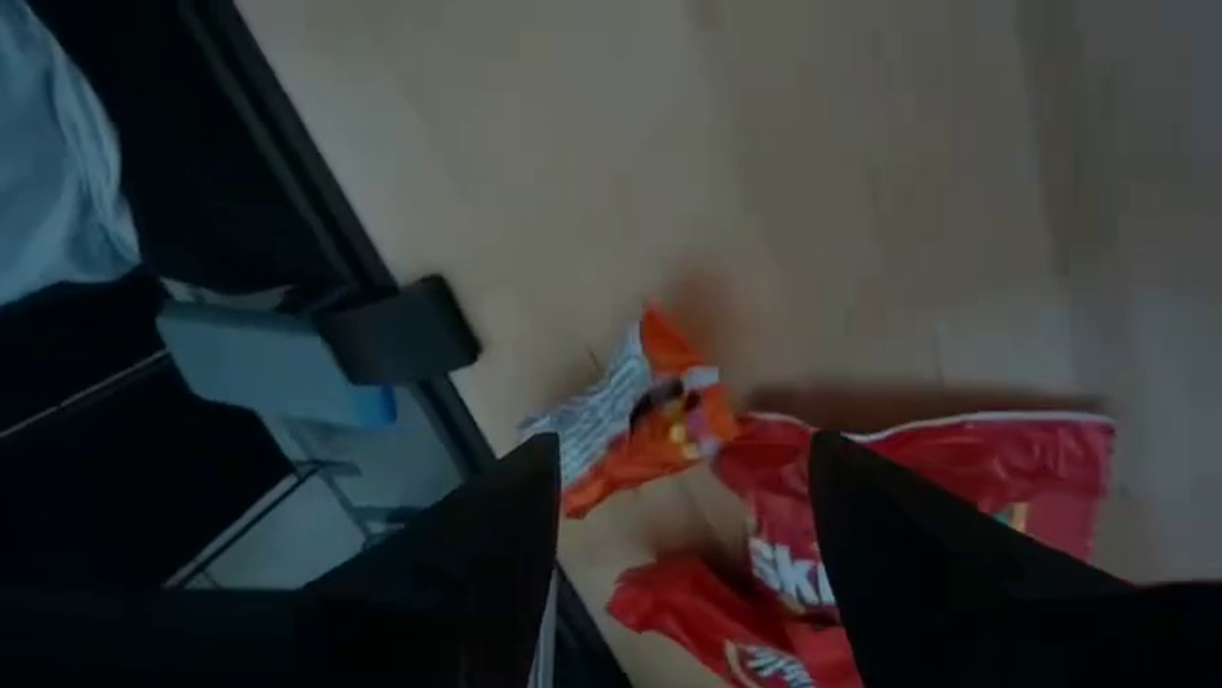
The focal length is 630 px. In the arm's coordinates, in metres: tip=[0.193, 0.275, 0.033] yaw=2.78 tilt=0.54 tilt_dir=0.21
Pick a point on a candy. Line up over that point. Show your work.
Candy: pixel (640, 415)
Where the gripper would land: (715, 388)
Gap right in the image ≈ -0.015 m
Gap up in the image ≈ -0.011 m
Image right, in the arm's axes = (cos(yaw), sin(yaw)) = (cos(2.78), sin(2.78)) = (-0.935, 0.354)
Image up, in the arm's axes = (-sin(yaw), cos(yaw)) = (-0.354, -0.935)
Move = gap right × image right + gap up × image up = -0.015 × (-0.935, 0.354) + (-0.011) × (-0.354, -0.935) = (0.018, 0.005) m
Target = tip + move = (0.193, 0.275) + (0.018, 0.005) = (0.211, 0.280) m
Distance to move = √(0.018² + 0.005²) = 0.019 m
Lined up to begin with (within 0.02 m)? 0.019 < 0.02, so yes
